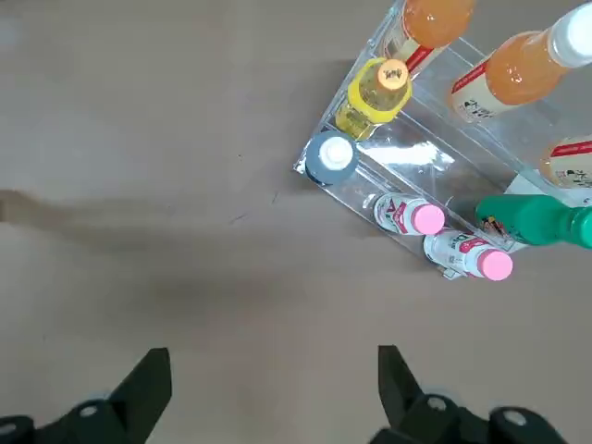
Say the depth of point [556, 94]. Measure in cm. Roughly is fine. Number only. 63
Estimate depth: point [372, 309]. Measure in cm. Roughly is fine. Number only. 67
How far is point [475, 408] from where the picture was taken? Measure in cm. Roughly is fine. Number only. 69
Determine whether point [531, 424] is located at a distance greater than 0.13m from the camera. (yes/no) No.
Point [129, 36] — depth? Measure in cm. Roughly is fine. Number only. 63
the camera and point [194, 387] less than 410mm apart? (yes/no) No.
